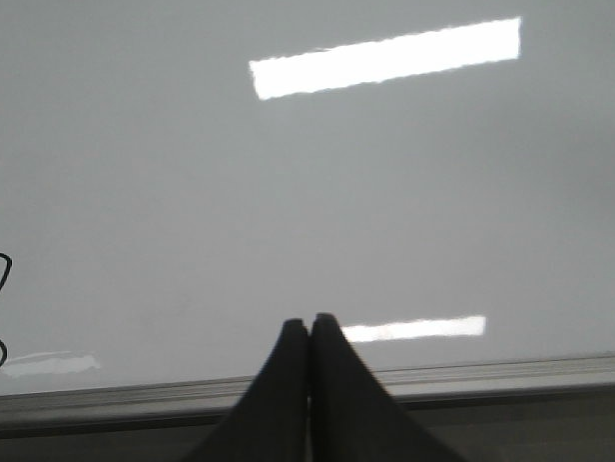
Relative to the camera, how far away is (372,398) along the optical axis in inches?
3.14

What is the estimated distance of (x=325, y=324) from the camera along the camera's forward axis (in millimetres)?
109

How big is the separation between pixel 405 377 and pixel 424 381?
0.038 ft

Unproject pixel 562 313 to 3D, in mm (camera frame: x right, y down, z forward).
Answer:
(158, 51, 305)

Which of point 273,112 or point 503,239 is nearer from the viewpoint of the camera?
point 503,239

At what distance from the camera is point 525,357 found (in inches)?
11.87

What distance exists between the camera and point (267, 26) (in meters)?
0.372

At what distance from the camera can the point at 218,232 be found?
0.342 metres

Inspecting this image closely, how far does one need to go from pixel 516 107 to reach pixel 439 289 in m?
0.138

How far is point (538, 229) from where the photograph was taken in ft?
1.042

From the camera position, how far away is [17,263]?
354 millimetres

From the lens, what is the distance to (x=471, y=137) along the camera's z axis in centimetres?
33.6

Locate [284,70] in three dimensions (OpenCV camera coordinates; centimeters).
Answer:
(-1.7, -12.0, 36.3)

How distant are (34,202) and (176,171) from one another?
108mm

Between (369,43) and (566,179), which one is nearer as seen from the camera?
(566,179)

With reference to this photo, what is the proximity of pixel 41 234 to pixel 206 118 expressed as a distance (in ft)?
0.475

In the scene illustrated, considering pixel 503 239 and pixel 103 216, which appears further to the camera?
pixel 103 216

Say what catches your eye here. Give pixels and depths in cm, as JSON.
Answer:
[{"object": "board", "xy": [387, 190], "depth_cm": 33.5}, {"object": "digit", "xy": [4, 349], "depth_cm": 34.0}]
